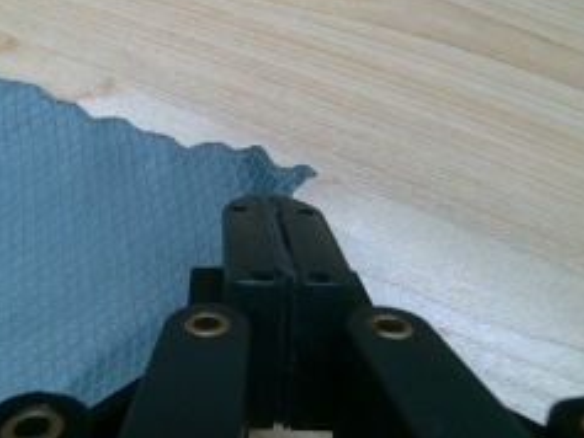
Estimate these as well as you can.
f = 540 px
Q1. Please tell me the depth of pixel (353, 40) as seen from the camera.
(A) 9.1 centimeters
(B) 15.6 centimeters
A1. B

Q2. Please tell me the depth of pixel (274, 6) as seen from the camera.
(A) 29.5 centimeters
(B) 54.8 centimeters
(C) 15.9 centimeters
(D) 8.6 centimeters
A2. C

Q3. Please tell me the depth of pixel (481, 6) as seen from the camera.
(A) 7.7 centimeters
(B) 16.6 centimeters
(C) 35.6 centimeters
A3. B

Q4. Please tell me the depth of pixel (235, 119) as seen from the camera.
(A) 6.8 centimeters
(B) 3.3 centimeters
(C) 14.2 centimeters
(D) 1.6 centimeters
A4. C

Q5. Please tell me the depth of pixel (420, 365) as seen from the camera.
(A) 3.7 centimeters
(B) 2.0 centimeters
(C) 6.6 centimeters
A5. C

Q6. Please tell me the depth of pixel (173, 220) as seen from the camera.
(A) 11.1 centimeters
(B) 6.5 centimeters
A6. A

